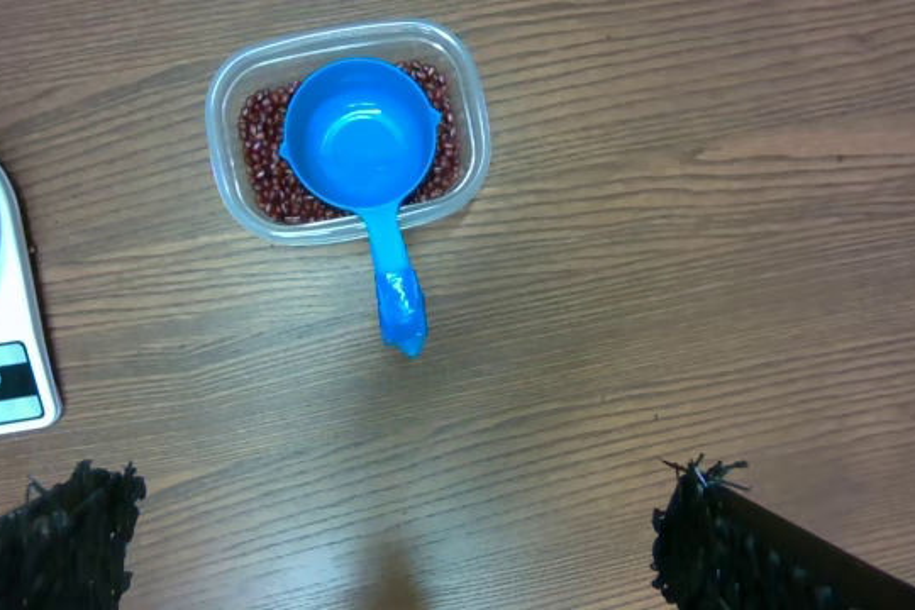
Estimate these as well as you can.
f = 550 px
wrist view, fingers at the bowl near (278,61), up or down? -> Up.
In your own frame, how far and which ways do you need to move to touch the blue scoop near (361,121)? No need to be exact. Say it as you would aloud. -> Left by three centimetres, up by three centimetres, forward by thirty centimetres.
How deep is the bowl near (278,61) relative to the fingertips, in the gripper's pointing direction? No need to be exact. Say it as you would aloud. -> Twenty-eight centimetres.
